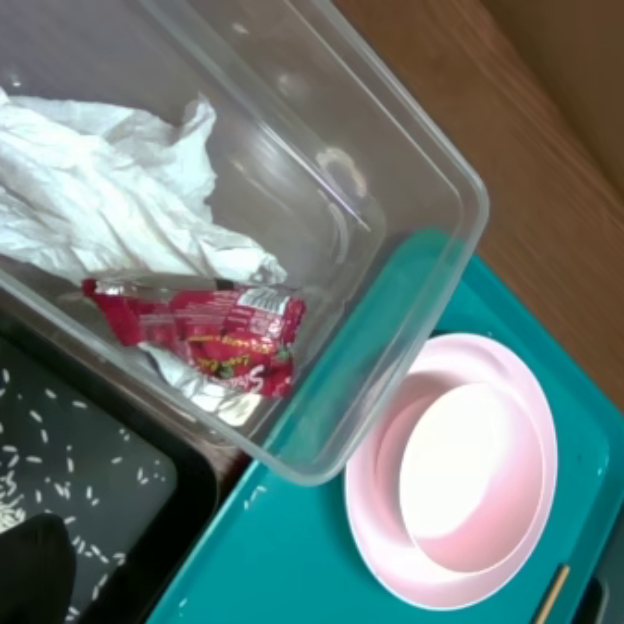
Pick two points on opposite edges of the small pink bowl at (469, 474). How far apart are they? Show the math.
Real size ~ 12.9 cm
Edge pixels: (431, 558), (512, 396)
Size in pixels = sqrt((512 - 431)**2 + (558 - 396)**2) = 181 px
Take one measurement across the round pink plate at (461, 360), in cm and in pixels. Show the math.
Real size ~ 18.4 cm
Edge pixels: (387, 588), (528, 370)
Size in pixels = sqrt((528 - 387)**2 + (588 - 370)**2) = 260 px
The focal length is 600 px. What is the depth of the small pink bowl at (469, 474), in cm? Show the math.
Depth = focal length * real size / size in pixels = 600 * 12.9 / 181 = 42.8 cm
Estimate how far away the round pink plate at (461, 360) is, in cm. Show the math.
Depth = focal length * real size / size in pixels = 600 * 18.4 / 260 = 42.5 cm
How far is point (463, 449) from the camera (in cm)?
43.4
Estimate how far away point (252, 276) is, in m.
0.307
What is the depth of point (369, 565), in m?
0.374
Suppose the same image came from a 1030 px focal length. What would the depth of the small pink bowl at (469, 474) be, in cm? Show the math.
Depth = focal length * real size / size in pixels = 1030 * 12.9 / 181 = 73.4 cm
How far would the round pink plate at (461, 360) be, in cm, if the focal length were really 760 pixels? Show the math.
Depth = focal length * real size / size in pixels = 760 * 18.4 / 260 = 53.8 cm
